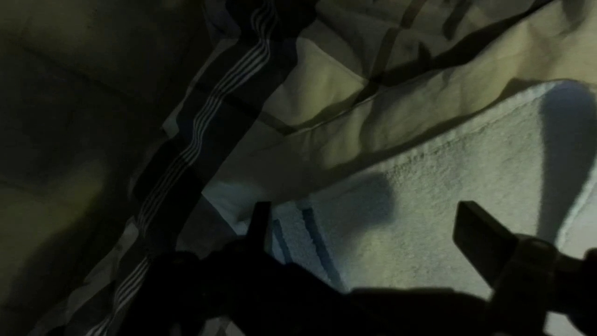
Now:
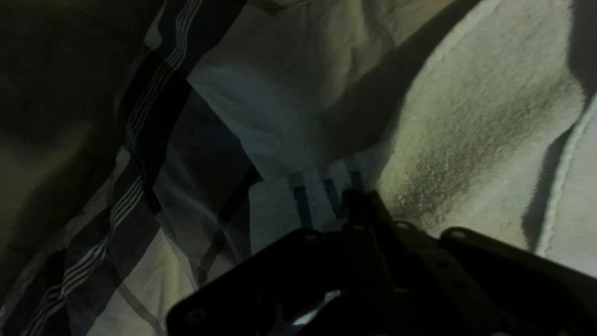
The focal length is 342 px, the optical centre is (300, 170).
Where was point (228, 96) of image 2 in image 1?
[237, 210]
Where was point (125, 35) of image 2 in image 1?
[143, 105]
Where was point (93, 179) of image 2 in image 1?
[97, 238]
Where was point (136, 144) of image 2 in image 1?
[147, 232]
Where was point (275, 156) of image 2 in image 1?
hidden
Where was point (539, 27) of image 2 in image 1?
[511, 172]
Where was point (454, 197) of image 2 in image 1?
hidden
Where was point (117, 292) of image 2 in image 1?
out of view
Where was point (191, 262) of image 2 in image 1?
out of view
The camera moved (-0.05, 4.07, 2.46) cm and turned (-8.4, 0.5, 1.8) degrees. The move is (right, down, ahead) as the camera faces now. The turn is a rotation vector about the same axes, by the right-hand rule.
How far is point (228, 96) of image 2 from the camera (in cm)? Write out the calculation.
Match in image 1: (237, 210)
Lens distortion: small
Without the rotation = (237, 210) rotated by (8.4, -0.5, -1.8) degrees = (235, 162)
Disparity in y = 162 - 96 = 66 px
Pixels from centre = 162 - 170 = -8 px
Depth = (focal length * move down - pixels from centre * move ahead) / disparity = (342 * 4.07 - (-8) * 2.46) / 66 = (1391.94 - (-19.68)) / 66 = 1411.62 / 66 = 21.4 cm
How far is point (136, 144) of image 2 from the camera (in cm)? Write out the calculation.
Match in image 1: (147, 232)
Lens distortion: small
Without the rotation = (147, 232) rotated by (8.4, -0.5, -1.8) degrees = (147, 186)
Disparity in y = 186 - 144 = 42 px
Pixels from centre = 186 - 170 = 16 px
Depth = (focal length * move down - pixels from centre * move ahead) / disparity = (342 * 4.07 - 16 * 2.46) / 42 = (1391.94 - 39.36) / 42 = 1352.58 / 42 = 32.2 cm
